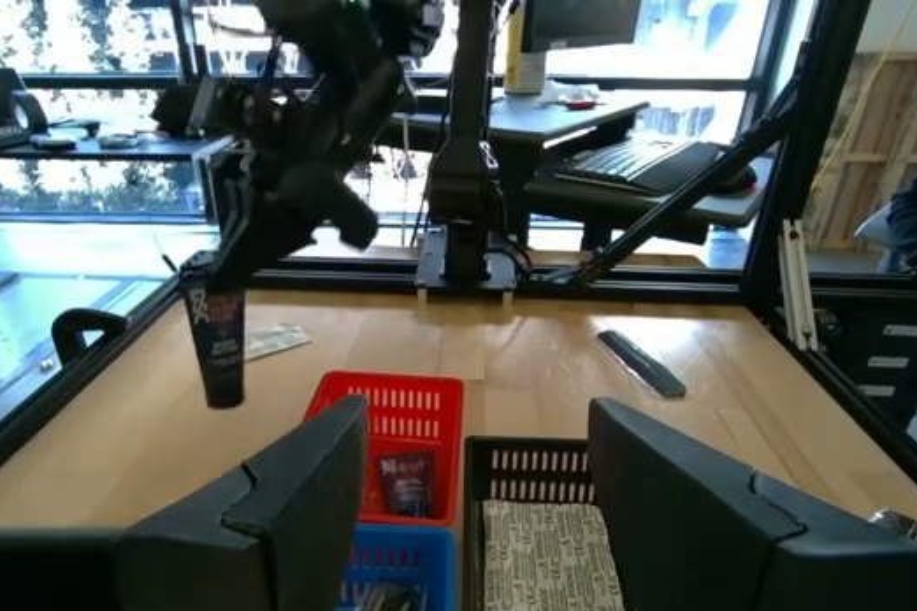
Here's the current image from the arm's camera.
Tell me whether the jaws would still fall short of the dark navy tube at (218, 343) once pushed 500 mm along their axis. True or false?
false
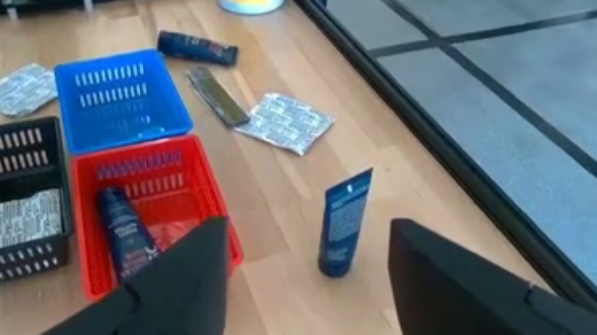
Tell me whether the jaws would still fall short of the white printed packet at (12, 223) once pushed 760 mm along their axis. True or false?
false
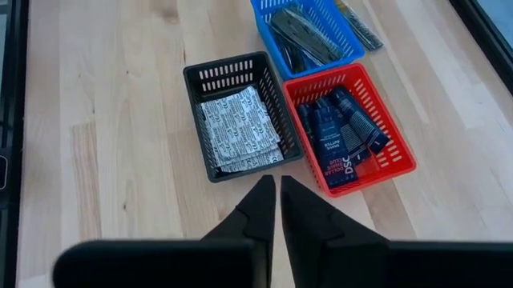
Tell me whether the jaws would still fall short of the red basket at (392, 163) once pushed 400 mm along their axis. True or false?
false
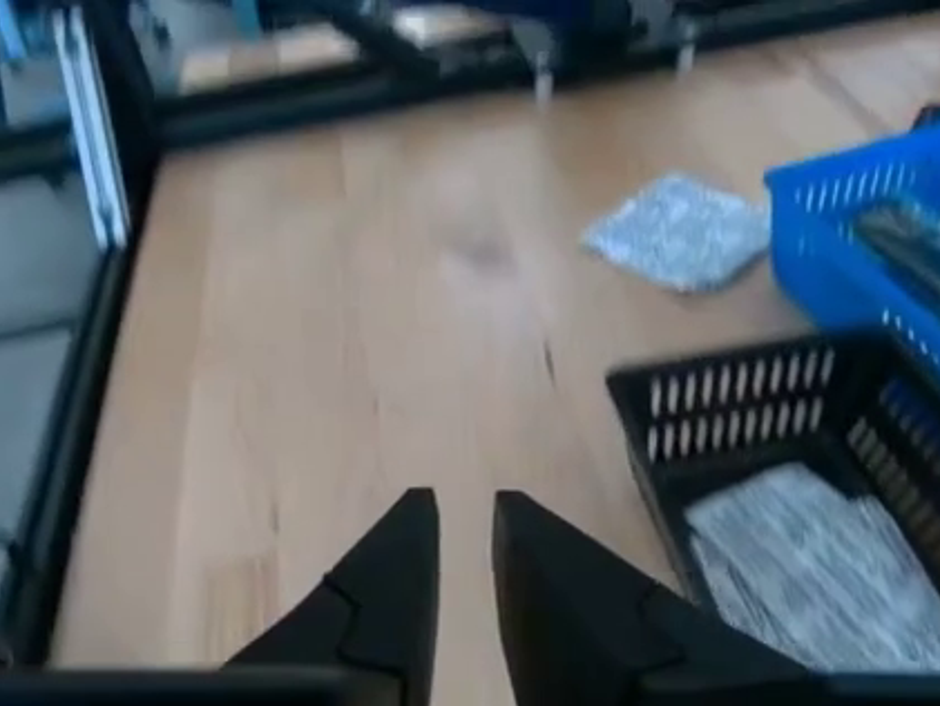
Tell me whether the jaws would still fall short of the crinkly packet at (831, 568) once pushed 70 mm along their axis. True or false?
true
